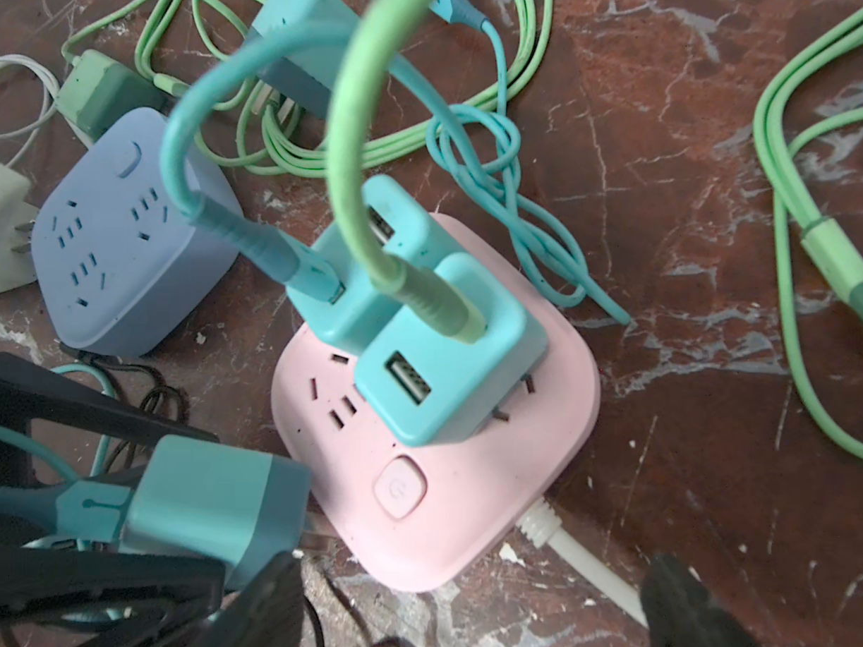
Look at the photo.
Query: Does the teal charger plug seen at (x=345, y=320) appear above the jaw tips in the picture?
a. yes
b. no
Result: a
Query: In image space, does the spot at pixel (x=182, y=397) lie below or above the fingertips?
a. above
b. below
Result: a
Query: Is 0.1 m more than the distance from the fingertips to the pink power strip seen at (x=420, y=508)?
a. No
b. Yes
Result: b
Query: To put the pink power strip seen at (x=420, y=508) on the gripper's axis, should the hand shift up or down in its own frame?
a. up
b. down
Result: b
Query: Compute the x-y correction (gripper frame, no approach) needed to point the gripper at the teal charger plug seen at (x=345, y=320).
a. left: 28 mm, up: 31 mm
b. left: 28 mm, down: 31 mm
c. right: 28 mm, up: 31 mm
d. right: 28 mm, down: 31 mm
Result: a
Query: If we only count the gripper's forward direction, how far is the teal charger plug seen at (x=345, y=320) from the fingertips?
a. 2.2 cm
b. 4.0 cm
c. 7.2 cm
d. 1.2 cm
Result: b
